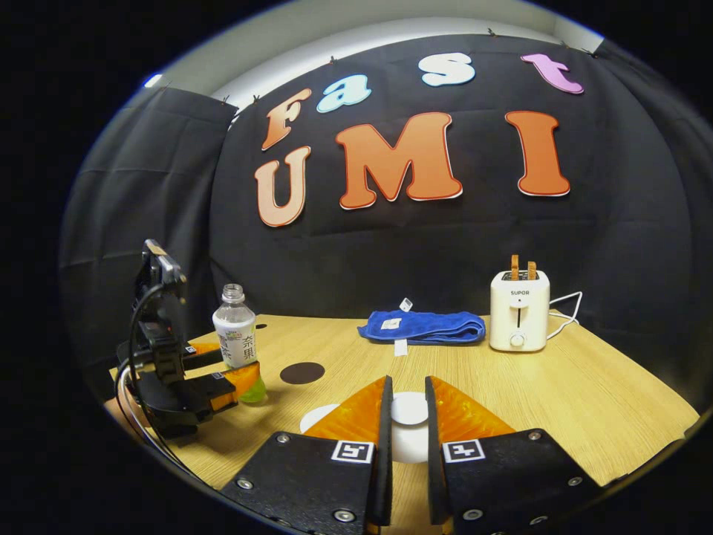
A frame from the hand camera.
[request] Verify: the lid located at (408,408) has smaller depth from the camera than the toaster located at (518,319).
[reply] Yes
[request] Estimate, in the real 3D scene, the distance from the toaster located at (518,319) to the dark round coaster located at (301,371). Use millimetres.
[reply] Around 439 mm
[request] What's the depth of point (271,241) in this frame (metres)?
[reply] Around 0.873 m
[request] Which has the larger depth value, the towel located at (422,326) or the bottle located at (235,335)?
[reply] The towel
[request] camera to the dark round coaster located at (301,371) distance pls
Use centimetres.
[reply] Around 43.9 cm
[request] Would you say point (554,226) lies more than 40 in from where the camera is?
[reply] No
